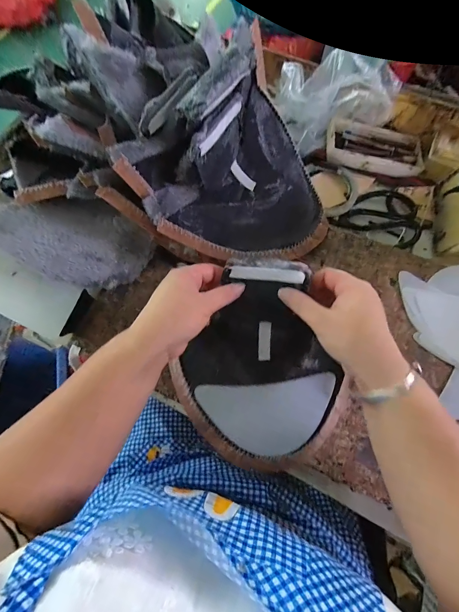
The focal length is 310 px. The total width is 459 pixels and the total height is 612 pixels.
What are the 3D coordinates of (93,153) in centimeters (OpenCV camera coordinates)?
(-14.8, -16.7, 33.4)

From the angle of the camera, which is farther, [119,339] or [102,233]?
[102,233]

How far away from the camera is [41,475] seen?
24.9 cm

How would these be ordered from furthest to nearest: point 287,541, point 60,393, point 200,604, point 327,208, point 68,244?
point 327,208 > point 68,244 > point 60,393 > point 287,541 > point 200,604

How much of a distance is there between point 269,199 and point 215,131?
0.12m

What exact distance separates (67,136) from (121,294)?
18.1cm

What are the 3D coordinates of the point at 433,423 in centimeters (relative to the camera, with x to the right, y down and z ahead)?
(16.2, 9.3, 24.3)

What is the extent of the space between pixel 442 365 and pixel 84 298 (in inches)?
16.57

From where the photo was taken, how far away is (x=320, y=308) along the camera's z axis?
0.905 ft

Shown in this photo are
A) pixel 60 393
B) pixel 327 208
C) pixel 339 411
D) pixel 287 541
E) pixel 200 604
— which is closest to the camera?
pixel 200 604

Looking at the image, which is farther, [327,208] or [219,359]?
[327,208]

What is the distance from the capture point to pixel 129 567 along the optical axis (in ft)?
0.56

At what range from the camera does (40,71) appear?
334mm

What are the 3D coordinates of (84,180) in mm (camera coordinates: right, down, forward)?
(-161, -139, 338)

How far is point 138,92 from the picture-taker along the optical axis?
0.33 m

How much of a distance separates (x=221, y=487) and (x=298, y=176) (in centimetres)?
40.7

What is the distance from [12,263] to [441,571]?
0.53 meters

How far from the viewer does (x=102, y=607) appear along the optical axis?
0.495 feet

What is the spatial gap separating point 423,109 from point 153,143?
41.5 centimetres

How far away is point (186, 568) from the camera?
18.1 centimetres

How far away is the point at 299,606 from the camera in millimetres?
171

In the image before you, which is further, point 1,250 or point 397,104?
point 397,104

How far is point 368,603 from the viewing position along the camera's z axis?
0.608 ft
